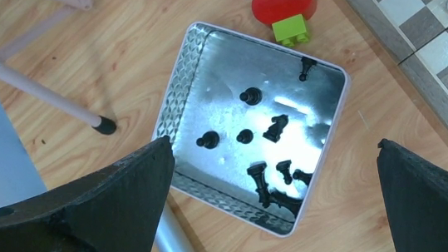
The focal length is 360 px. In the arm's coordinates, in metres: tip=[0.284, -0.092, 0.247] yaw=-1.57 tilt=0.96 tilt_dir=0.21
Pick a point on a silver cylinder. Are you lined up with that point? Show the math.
Silver cylinder: at (177, 249)
Spot straight below the gripper: (333, 132)
Offset right in the image ≈ -0.169 m
Offset up in the image ≈ -0.131 m
Image right, in the arm's axes = (cos(yaw), sin(yaw)) = (cos(-1.57), sin(-1.57)) = (0.001, -1.000)
Image up, in the arm's axes = (-sin(yaw), cos(yaw)) = (1.000, 0.001)
Move = offset right × image right + offset up × image up = -0.169 × (0.001, -1.000) + (-0.131) × (1.000, 0.001) = (-0.131, 0.169) m
New position = tip + move = (0.284, -0.092) + (-0.131, 0.169) = (0.153, 0.077) m
Length of the move = √((-0.131)² + 0.169²) = 0.214 m
Lined up (within 0.02 m)? 0.214 ≥ 0.02, so no
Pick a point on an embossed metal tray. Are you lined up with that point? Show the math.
Embossed metal tray: at (228, 62)
Spot straight below the gripper: (333, 132)
Offset right in the image ≈ -0.121 m
Offset up in the image ≈ 0.074 m
Image right, in the arm's axes = (cos(yaw), sin(yaw)) = (cos(-1.57), sin(-1.57)) = (0.001, -1.000)
Image up, in the arm's axes = (-sin(yaw), cos(yaw)) = (1.000, 0.001)
Move = offset right × image right + offset up × image up = -0.121 × (0.001, -1.000) + 0.074 × (1.000, 0.001) = (0.074, 0.121) m
New position = tip + move = (0.284, -0.092) + (0.074, 0.121) = (0.358, 0.029) m
Length of the move = √(0.074² + 0.121²) = 0.142 m
Lined up (within 0.02 m)? 0.142 ≥ 0.02, so no
